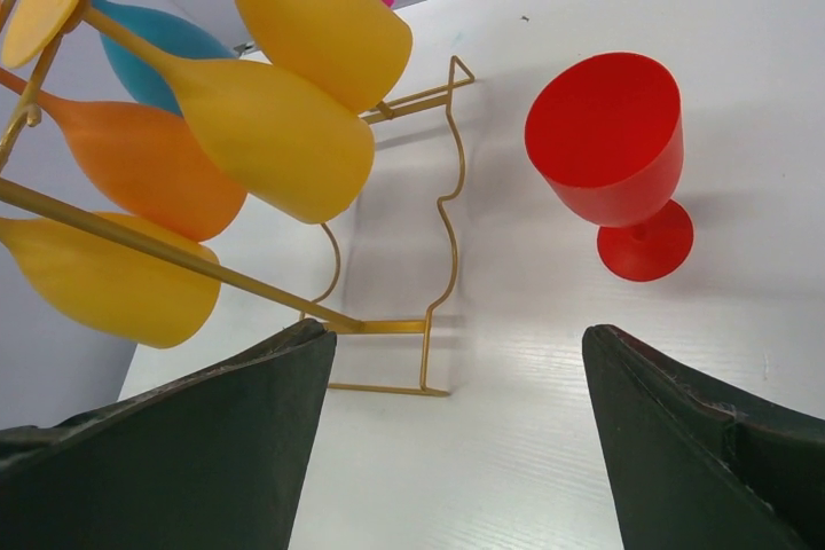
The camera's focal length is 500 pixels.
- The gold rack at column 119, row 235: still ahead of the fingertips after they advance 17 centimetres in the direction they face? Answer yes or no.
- No.
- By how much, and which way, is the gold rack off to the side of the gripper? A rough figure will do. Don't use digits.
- Left nineteen centimetres.
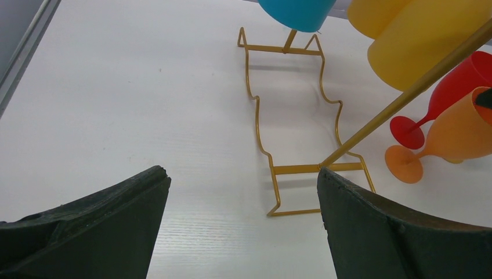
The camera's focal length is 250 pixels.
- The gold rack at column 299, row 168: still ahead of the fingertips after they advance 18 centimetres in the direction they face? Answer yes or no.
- No.
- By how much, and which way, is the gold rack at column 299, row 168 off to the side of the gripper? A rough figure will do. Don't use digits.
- Right seven centimetres.
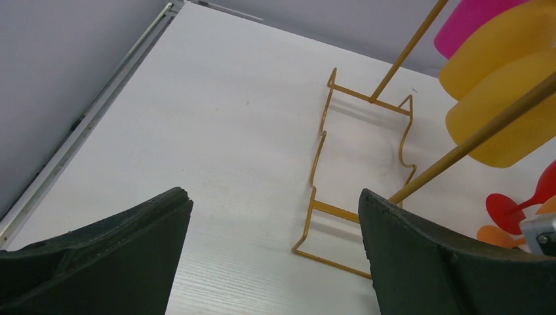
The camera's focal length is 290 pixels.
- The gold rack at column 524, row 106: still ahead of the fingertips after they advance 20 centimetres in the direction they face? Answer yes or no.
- No.
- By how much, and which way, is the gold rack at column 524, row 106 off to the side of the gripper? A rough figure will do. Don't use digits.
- Right nineteen centimetres.
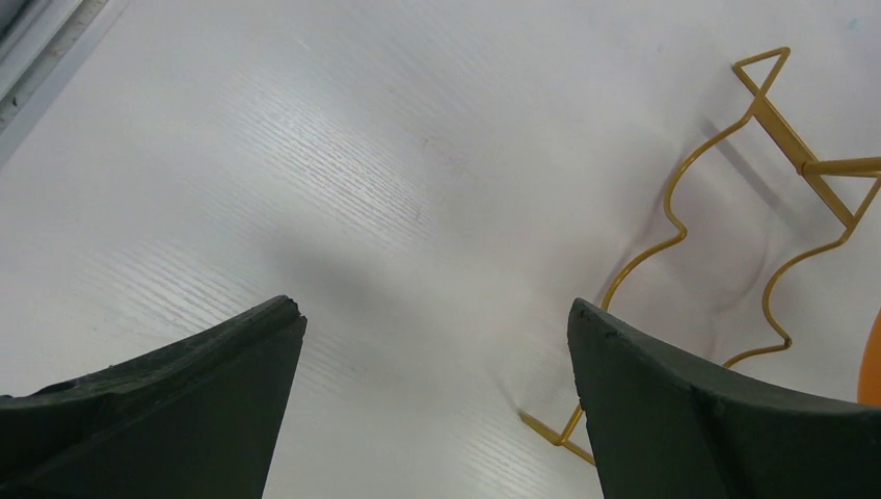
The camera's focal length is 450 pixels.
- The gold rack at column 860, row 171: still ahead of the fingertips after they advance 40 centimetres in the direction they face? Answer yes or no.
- No.
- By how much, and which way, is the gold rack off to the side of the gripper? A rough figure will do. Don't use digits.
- Right thirty centimetres.
